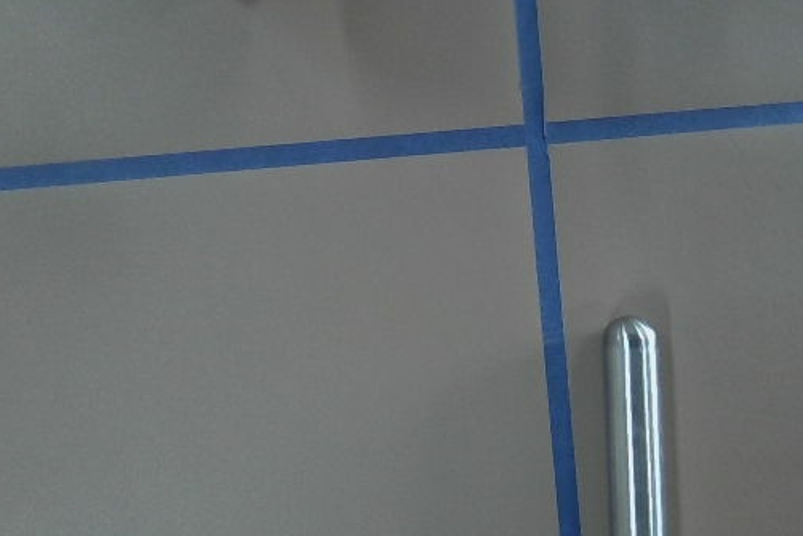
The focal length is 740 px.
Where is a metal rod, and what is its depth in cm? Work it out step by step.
Location: (635, 519)
Endpoints: (610, 479), (663, 477)
Span in the image = √((663 − 610)² + (479 − 477)²) = 53 px
Actual span ≈ 2.3 cm
Depth = focal length × actual span / span in the image = 740 × 2.3 / 53 = 32.1 cm
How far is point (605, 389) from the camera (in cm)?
33.0
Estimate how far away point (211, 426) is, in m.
0.32
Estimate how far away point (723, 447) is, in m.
0.34
